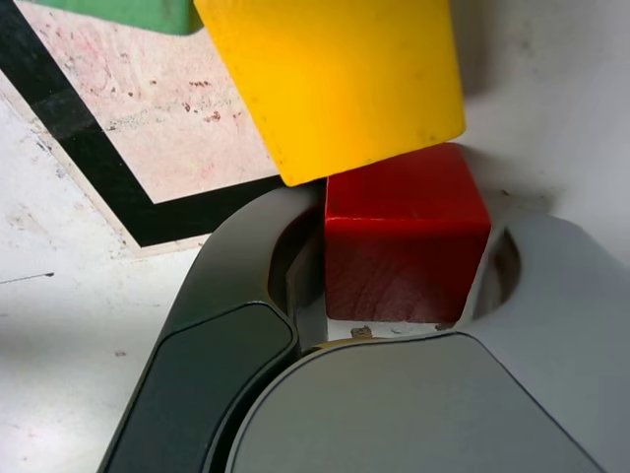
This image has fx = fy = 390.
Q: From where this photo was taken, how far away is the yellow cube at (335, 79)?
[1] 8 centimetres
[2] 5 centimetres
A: 1
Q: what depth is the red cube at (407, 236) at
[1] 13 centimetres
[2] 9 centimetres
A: 2
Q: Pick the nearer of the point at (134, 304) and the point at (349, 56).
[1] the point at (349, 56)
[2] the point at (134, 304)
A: 1
